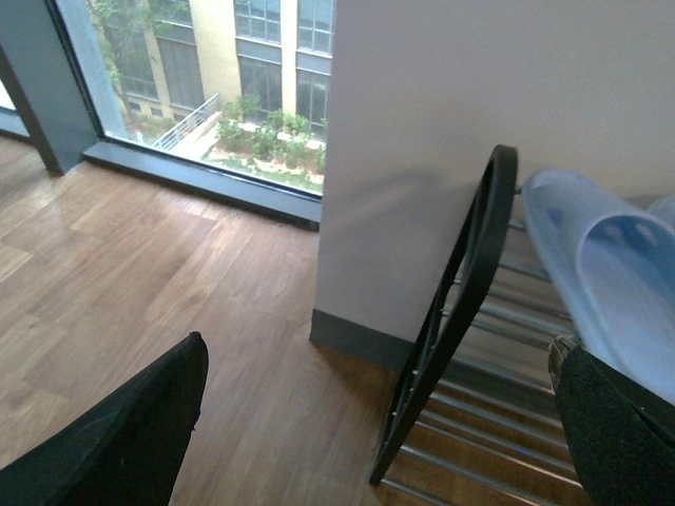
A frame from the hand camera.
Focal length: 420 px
If I'm looking through this camera, how far away is the spot at (x=149, y=296)?
Approximately 99.3 centimeters.

Compared to the spot at (x=154, y=445), how much farther from the lens is the spot at (x=21, y=222)?
Approximately 106.7 centimeters.

Is the spot at (x=182, y=199) or is the spot at (x=586, y=484) the farther one from the camera?
The spot at (x=182, y=199).

I need the actual distance from the spot at (x=149, y=296) to the spot at (x=182, y=199), not the on-screen one.
Approximately 37.3 centimeters.

Find the distance between the spot at (x=98, y=47) and the camera.
Approximately 114.6 centimeters.

Find the distance between the spot at (x=21, y=222) and the spot at (x=586, y=484).
Approximately 140.6 centimeters.

In this picture, how far from the camera is the spot at (x=303, y=293)?
Approximately 102.5 centimeters.

